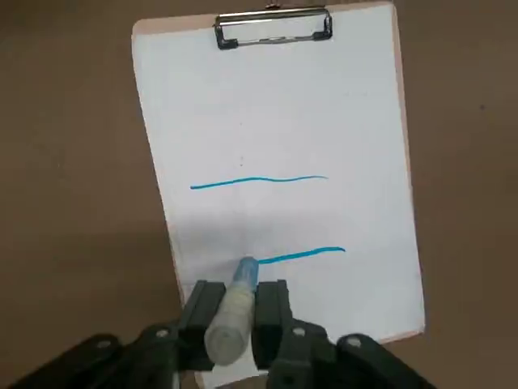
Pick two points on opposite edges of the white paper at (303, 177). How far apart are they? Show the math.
Actual span ~ 22.1 cm
Endpoints: (159, 191), (409, 167)
Apparent span = sqrt((409 - 159)**2 + (191 - 167)**2) = 251 px
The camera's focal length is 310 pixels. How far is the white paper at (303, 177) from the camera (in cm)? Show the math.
Depth = focal length * actual span / apparent span = 310 * 22.1 / 251 = 27.3 cm
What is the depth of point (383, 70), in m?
0.272
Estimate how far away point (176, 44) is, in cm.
24.1
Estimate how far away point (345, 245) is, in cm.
28.2
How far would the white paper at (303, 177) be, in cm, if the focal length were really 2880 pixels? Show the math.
Depth = focal length * actual span / apparent span = 2880 * 22.1 / 251 = 253.6 cm
